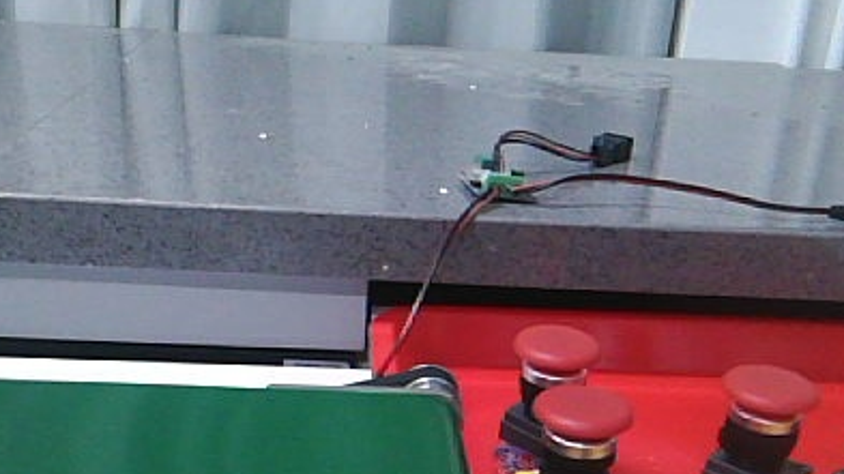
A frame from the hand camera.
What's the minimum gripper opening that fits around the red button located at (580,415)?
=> That'd be about 3.7cm.
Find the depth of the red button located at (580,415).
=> Close to 40.2cm.
